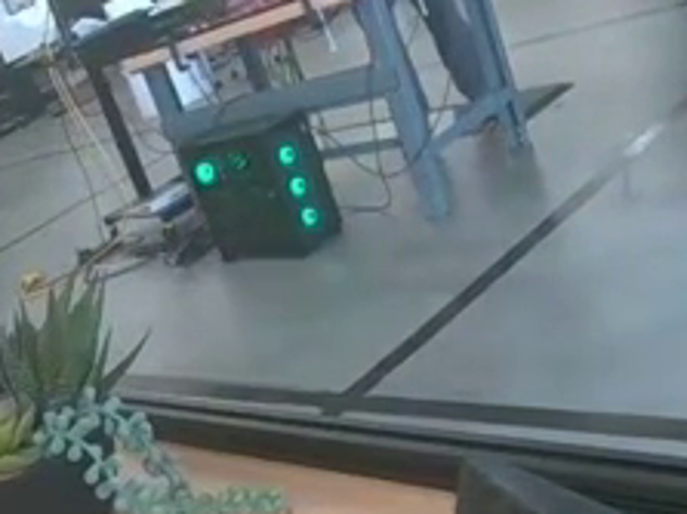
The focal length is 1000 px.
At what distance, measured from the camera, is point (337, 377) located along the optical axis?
2700 millimetres

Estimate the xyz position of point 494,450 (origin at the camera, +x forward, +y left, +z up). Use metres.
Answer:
(0.464, -0.064, -0.087)

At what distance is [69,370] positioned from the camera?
52.1 cm

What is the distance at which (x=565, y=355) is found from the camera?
2.529 metres

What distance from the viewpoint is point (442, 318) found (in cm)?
293.9

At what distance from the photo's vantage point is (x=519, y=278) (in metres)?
3.037

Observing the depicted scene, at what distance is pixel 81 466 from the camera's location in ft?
1.650

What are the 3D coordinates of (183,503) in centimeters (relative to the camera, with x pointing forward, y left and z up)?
(50.8, 8.3, -12.9)

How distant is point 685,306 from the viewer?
2581mm

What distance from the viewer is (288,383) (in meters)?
2.754

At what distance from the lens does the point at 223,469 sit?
0.551 m

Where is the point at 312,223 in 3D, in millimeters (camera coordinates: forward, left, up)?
(3518, 122, 113)
